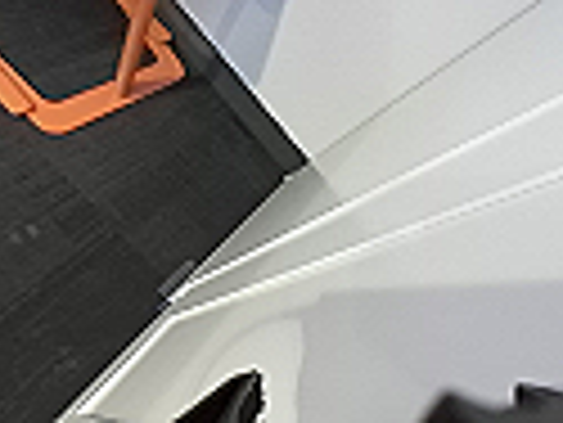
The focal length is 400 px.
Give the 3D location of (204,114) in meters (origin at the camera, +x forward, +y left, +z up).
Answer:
(1.137, 0.208, 0.266)

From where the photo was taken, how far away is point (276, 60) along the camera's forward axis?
3.484 feet

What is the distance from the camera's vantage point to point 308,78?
103.9 cm

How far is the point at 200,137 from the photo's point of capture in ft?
3.625

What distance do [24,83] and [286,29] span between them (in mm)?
590

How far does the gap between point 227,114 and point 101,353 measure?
0.702 metres

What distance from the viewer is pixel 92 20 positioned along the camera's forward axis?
1047 millimetres

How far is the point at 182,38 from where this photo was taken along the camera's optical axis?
115.2 centimetres

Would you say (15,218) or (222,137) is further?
(222,137)

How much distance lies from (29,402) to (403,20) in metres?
1.020

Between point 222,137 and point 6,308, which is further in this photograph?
point 222,137

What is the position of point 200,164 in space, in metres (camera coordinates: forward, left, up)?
(1.076, 0.209, 0.123)

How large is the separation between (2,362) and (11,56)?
623 millimetres

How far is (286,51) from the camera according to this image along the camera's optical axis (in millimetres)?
1037

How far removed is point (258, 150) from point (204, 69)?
273 mm

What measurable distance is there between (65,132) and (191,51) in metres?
0.436

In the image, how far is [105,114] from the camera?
97.6 centimetres

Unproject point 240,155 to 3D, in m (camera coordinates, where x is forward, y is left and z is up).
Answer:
(1.162, 0.113, 0.159)

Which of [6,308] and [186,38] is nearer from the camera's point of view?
[6,308]

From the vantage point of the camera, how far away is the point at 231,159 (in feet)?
3.737

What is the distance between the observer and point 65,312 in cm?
79.3
